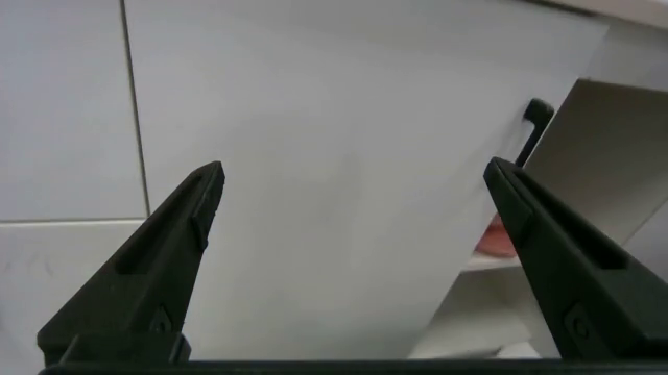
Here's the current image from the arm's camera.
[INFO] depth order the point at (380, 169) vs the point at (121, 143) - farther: The point at (380, 169)
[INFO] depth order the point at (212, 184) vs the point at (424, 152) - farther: The point at (424, 152)
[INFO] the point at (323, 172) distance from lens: 30.4 centimetres
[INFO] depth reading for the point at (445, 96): 29.3 centimetres
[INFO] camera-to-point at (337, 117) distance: 27.5 centimetres
